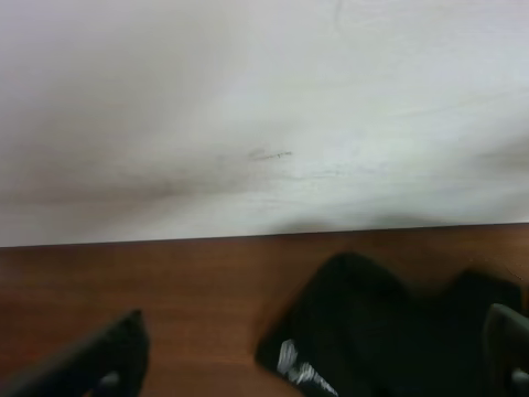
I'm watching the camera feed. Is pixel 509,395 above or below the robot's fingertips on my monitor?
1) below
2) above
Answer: 1
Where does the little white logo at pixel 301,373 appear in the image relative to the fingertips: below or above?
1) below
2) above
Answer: 1
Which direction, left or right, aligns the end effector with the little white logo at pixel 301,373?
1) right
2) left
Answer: 2
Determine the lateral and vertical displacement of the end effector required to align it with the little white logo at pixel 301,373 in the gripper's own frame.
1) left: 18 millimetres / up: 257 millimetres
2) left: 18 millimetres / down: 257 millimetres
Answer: 2
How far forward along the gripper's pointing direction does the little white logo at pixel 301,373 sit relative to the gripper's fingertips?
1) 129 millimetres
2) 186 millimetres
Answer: 2
